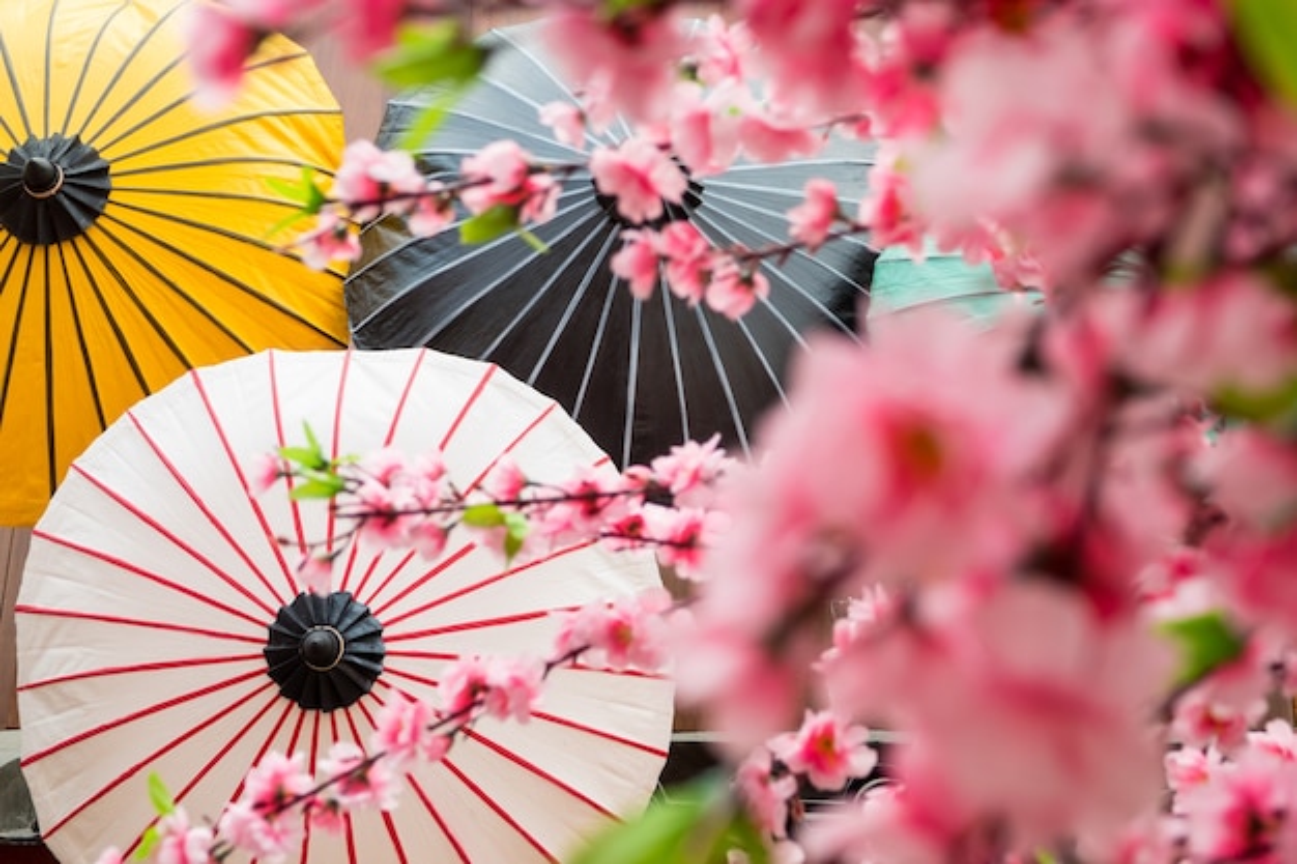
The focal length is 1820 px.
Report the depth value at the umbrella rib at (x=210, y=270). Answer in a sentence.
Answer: The camera depth at the umbrella rib at (x=210, y=270) is 1.86 metres.
